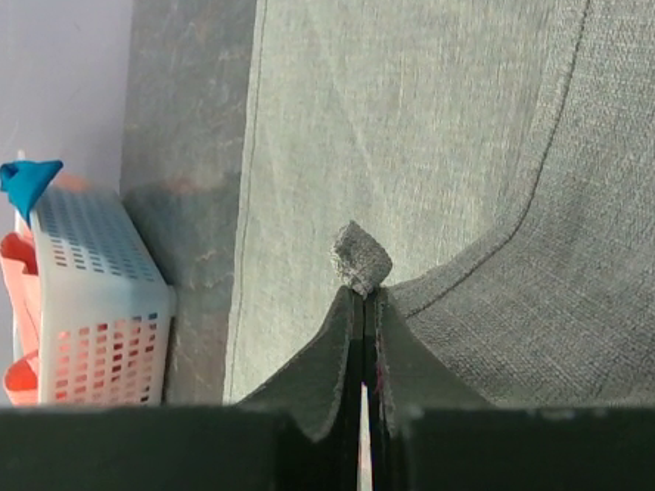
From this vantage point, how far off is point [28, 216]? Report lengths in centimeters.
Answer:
50.2
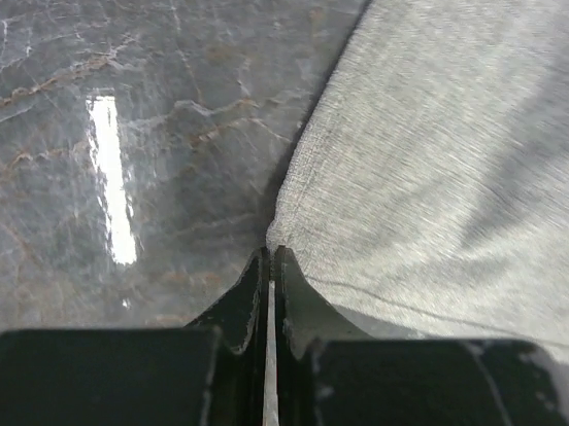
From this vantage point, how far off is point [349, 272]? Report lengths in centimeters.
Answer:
17.0
